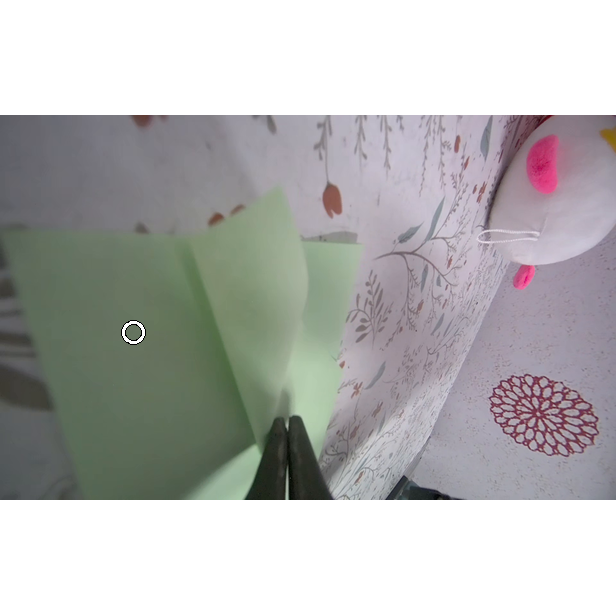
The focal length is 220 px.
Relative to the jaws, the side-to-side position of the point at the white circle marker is 35 mm left.
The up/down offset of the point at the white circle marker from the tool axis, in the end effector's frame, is 60 mm up.
